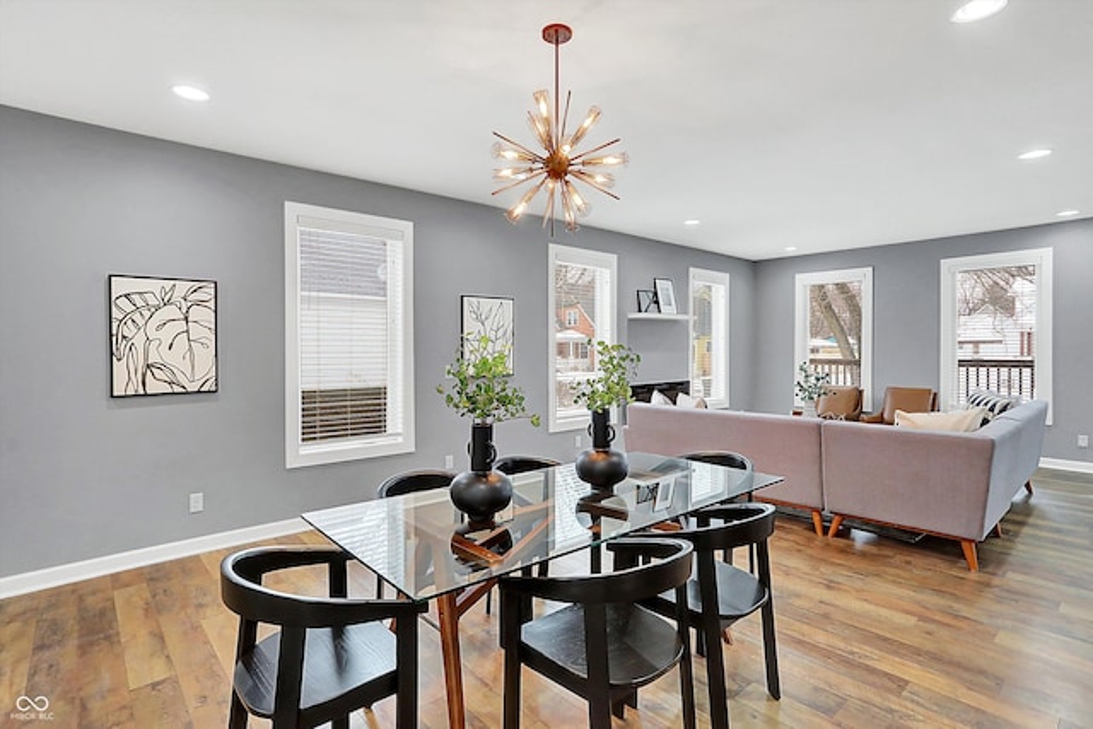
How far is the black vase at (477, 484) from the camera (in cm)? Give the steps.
Opposite edges: (472, 423), (499, 513)
Real span ~ 32.9 cm
Span in pixels = sqrt((499 - 472)**2 + (513 - 423)**2) = 94 px
Focal length ~ 560 px
Depth = focal length * real span / span in pixels = 560 * 32.9 / 94 = 196.0 cm
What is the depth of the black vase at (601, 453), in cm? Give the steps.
Opposite edges: (591, 411), (615, 486)
Real span ~ 34.5 cm
Span in pixels = sqrt((615 - 591)**2 + (486 - 411)**2) = 79 px
Depth = focal length * real span / span in pixels = 560 * 34.5 / 79 = 244.6 cm
